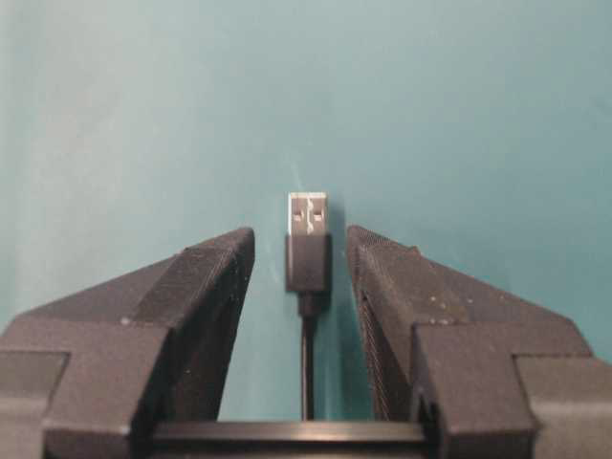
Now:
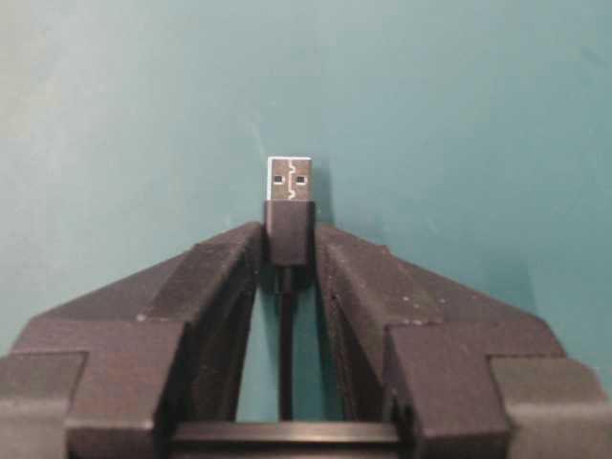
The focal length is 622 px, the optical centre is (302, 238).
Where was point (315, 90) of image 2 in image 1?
[292, 121]
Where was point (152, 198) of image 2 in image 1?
[144, 214]
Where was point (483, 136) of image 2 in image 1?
[440, 161]
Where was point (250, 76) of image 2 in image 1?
[235, 108]
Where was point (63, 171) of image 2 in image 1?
[66, 190]
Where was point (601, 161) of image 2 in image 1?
[544, 183]
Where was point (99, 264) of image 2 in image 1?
[95, 272]
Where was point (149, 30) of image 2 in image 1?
[148, 68]
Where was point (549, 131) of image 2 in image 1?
[498, 157]
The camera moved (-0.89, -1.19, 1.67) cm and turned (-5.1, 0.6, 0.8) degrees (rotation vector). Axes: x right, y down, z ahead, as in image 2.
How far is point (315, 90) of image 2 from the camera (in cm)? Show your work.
Same point in image 1: (292, 121)
Lens distortion: small
With the camera's turn undone = (292, 121) rotated by (5.1, -0.6, -0.8) degrees = (283, 63)
Parallax in x = 283 - 315 = -32 px
Pixels from centre = 283 - 302 = -19 px
Depth = (focal length * move right - pixels from centre * move ahead) / parallax = (622 * (-0.89) - (-19) * 1.67) / (-32) = (-553.58 - (-31.73)) / (-32) = -521.85 / (-32) = 16.3 cm
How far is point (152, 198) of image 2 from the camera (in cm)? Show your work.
Same point in image 1: (144, 214)
Lens distortion: small
With the camera's turn undone = (144, 214) rotated by (5.1, -0.6, -0.8) degrees = (135, 160)
Parallax in y = 160 - 198 = -38 px
Pixels from centre = 160 - 238 = -78 px
Depth = (focal length * move down - pixels from centre * move ahead) / parallax = (622 * (-1.19) - (-78) * 1.67) / (-38) = (-740.18 - (-130.26)) / (-38) = -609.92 / (-38) = 16.1 cm
